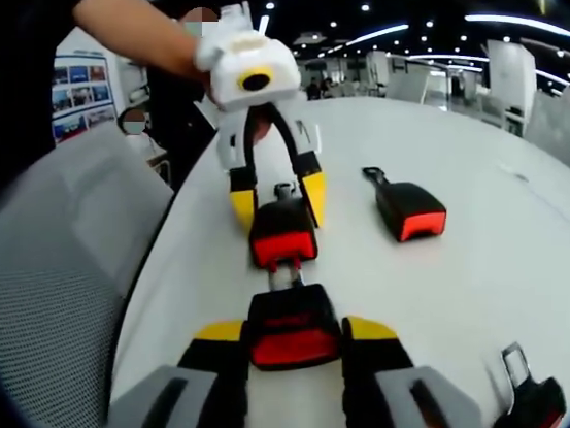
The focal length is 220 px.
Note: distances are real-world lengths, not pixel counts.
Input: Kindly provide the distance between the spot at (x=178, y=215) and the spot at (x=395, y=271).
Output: Approx. 27.2 centimeters
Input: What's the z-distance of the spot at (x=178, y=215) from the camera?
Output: Approx. 28.1 centimeters
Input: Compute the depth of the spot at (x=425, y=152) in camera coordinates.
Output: Approx. 33.9 centimeters
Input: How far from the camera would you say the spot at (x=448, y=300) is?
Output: Approx. 11.1 centimeters
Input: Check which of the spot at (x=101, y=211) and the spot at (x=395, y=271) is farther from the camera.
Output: The spot at (x=101, y=211)
